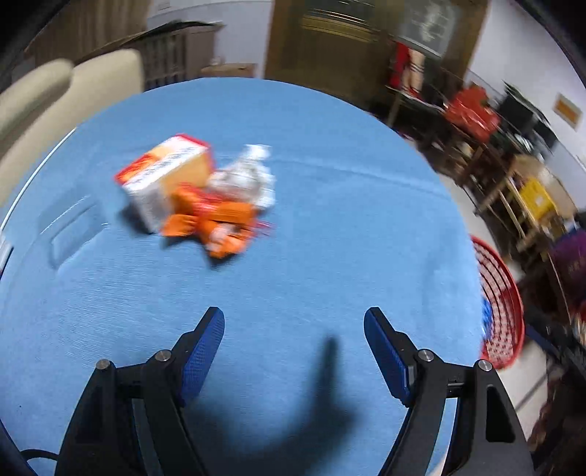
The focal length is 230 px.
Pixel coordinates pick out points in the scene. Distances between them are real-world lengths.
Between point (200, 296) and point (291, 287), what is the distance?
0.068 metres

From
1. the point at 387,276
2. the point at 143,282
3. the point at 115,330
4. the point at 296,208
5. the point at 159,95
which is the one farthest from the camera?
the point at 159,95

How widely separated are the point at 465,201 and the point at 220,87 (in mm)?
1913

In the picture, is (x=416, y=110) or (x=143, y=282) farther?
(x=416, y=110)

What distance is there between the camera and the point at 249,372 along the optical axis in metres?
0.128

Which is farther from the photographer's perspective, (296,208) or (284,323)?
(296,208)

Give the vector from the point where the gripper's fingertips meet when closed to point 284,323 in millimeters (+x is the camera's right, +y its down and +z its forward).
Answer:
(-5, 16, 20)

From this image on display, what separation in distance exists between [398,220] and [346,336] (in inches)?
5.69

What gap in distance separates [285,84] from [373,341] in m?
0.619

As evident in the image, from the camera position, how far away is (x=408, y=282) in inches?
7.20

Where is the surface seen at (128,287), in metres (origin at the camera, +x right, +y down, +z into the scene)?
(-0.131, 0.030, 0.144)

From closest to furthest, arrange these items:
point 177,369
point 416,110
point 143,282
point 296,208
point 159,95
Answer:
point 177,369 → point 143,282 → point 296,208 → point 159,95 → point 416,110

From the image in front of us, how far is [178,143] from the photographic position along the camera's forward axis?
181 mm

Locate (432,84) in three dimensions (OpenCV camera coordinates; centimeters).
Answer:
(153.8, -181.8, 157.2)

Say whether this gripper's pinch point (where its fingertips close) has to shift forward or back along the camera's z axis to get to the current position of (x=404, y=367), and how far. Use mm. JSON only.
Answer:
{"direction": "back", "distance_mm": 65}

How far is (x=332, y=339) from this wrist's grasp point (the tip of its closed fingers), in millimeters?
44

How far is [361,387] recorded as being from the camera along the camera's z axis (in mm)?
130

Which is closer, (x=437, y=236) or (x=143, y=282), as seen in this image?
(x=143, y=282)

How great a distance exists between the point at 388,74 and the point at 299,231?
2625 millimetres

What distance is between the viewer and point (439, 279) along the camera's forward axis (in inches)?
7.43

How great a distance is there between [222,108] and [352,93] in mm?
2402

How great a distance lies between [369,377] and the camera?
134 millimetres

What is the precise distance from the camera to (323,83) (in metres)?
1.947

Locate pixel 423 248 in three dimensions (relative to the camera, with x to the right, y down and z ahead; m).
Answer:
(0.140, -0.003, 0.209)

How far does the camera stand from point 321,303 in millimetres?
163

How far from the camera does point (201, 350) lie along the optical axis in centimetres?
8.1

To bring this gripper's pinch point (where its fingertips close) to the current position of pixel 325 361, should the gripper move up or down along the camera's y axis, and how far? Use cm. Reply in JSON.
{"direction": "down", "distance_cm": 4.0}
